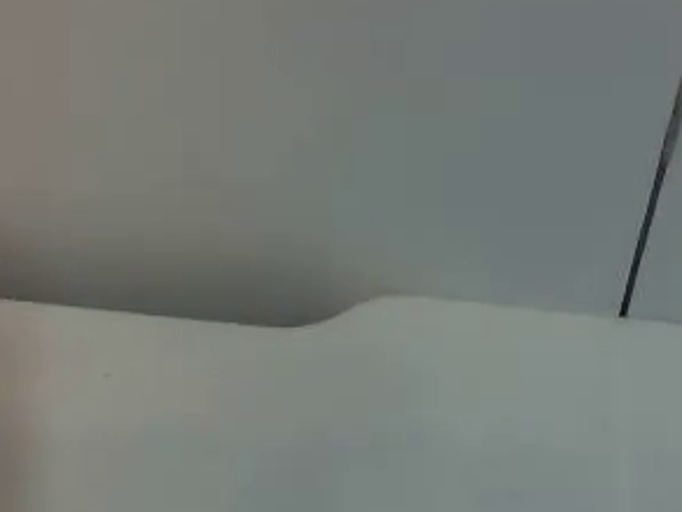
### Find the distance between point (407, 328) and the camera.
68.0 centimetres

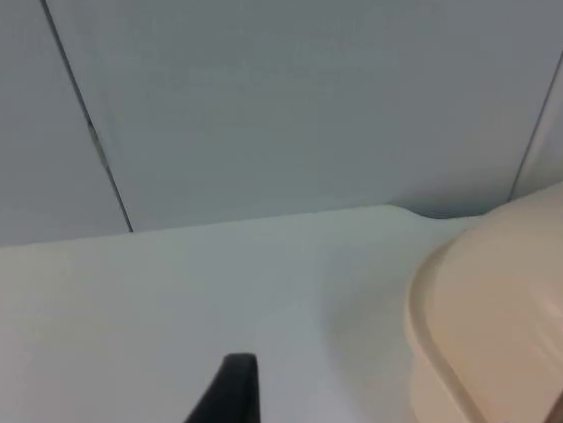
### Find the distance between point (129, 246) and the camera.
62.1 centimetres

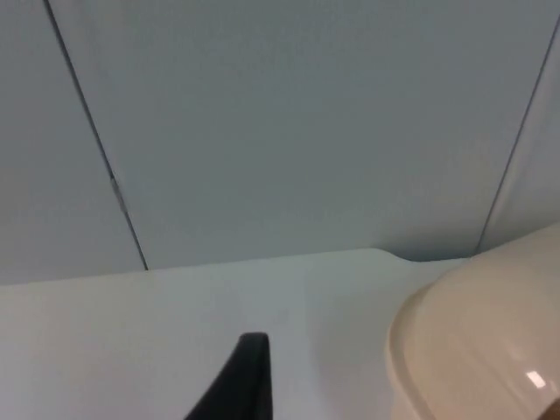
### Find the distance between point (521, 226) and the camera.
63.2 centimetres

